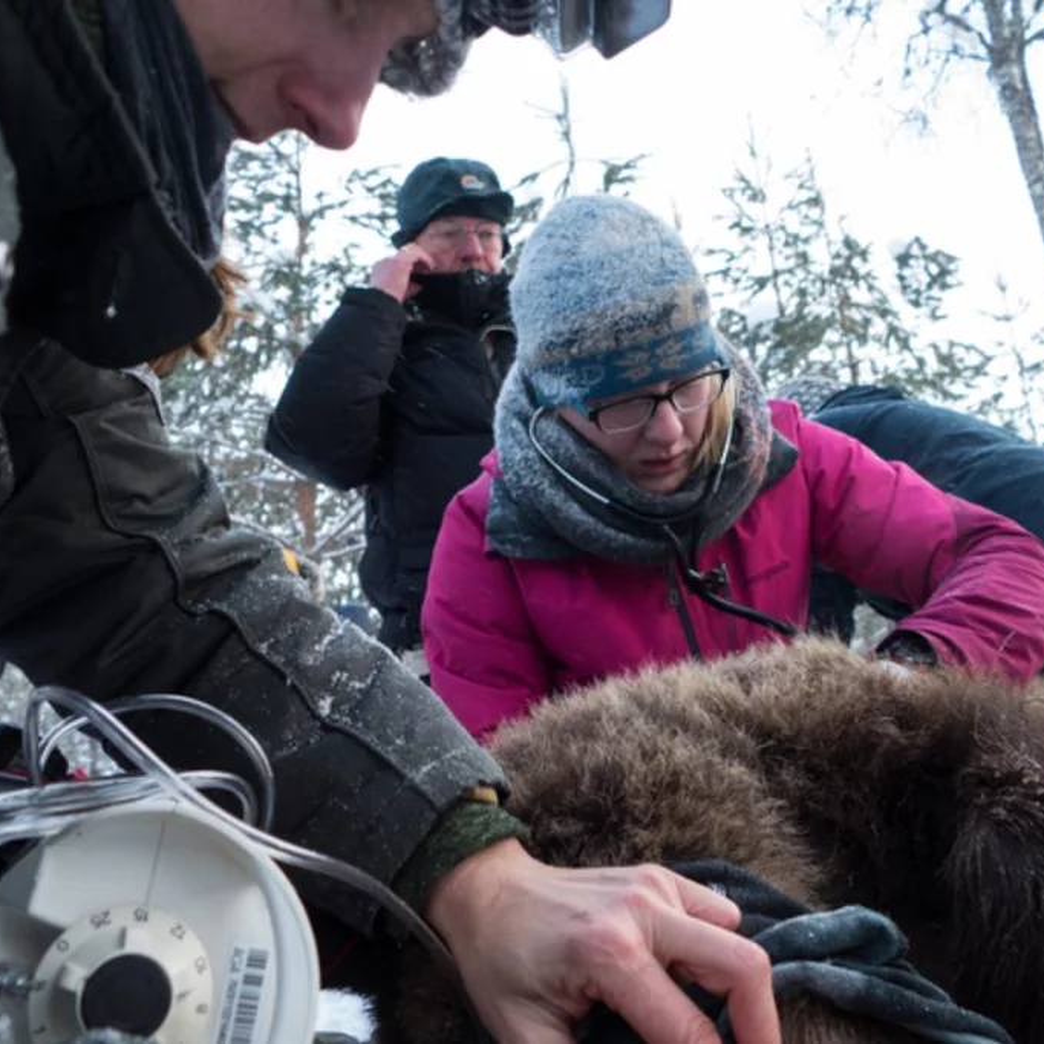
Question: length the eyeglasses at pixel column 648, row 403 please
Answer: Roughly 0.13 meters.

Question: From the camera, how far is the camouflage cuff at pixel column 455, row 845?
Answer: Roughly 1.05 meters.

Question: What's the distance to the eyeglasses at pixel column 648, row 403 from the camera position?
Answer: Roughly 1.62 meters.

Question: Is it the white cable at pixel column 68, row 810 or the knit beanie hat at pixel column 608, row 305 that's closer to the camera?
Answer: The white cable.

